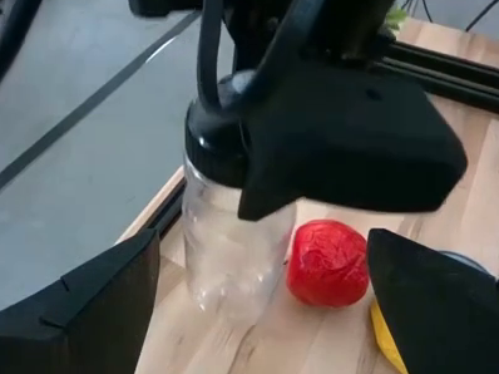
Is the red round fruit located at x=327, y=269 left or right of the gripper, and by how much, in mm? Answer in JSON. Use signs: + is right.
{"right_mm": 71}

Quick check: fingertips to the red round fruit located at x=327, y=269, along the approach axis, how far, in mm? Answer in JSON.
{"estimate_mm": 194}

